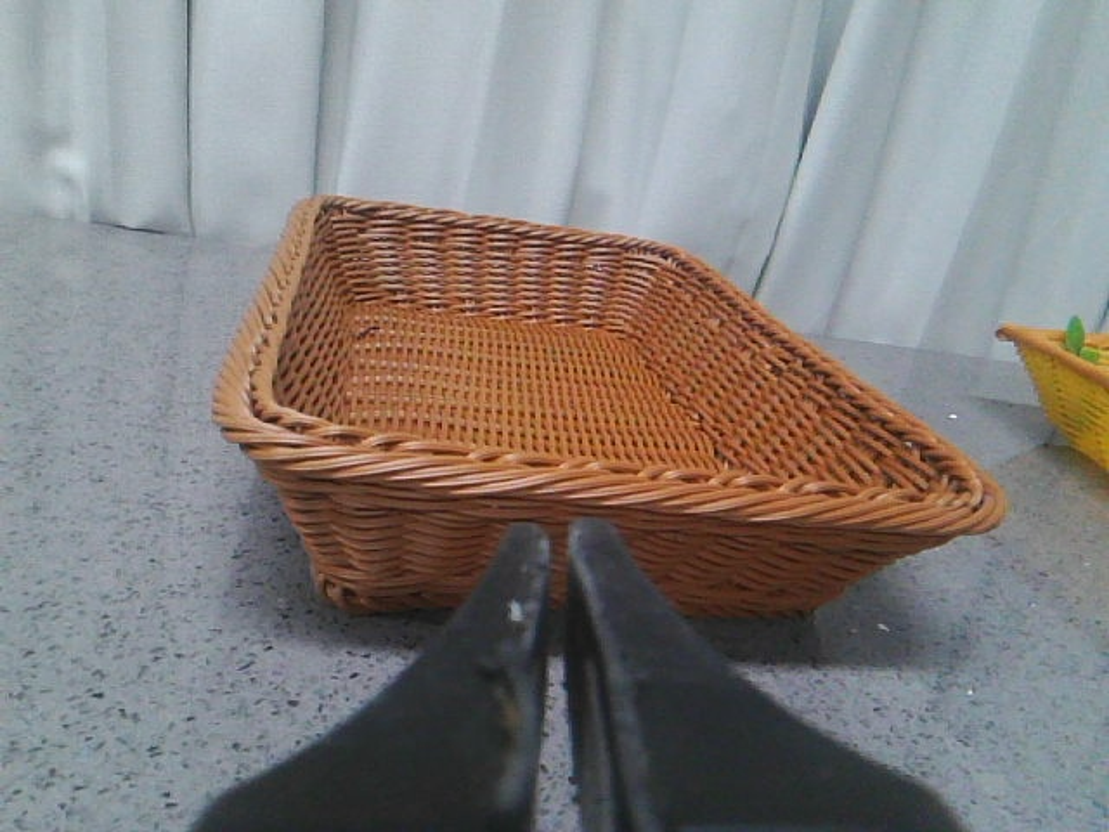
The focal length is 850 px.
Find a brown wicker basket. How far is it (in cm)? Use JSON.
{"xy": [572, 503], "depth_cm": 22.4}
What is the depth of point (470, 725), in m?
0.064
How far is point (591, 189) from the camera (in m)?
0.648
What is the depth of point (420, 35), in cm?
56.1
